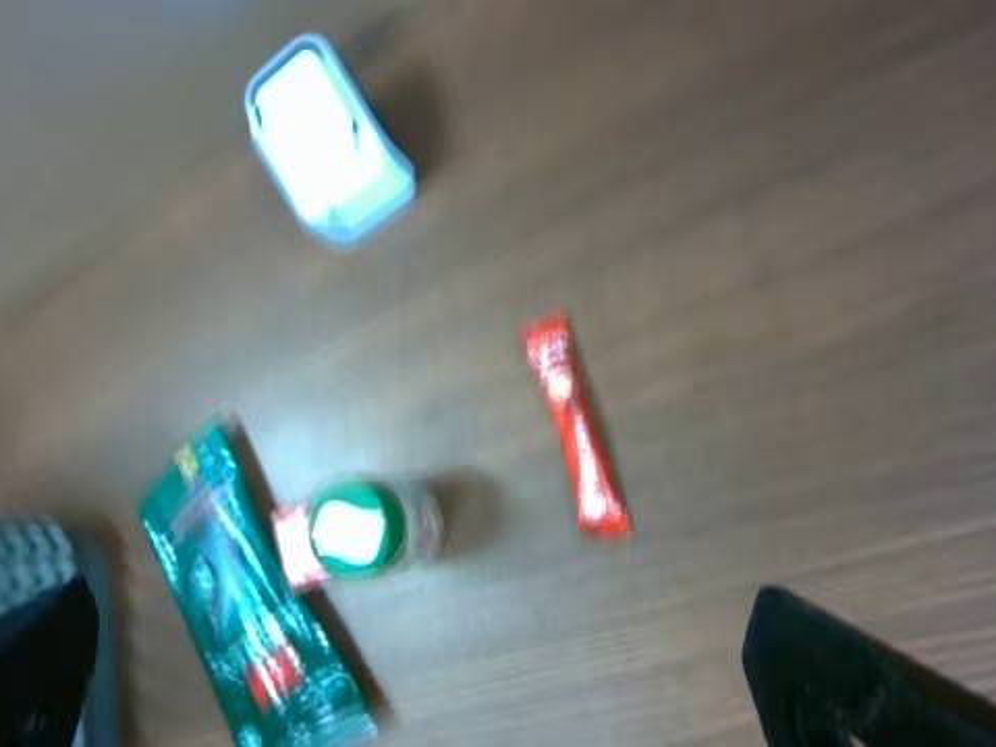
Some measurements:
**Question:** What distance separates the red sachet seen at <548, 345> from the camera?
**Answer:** 0.48 m

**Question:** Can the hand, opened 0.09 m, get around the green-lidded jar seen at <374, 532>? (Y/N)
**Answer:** Y

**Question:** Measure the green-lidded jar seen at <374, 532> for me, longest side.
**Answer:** 0.09 m

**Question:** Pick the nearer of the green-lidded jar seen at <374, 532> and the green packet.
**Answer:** the green-lidded jar

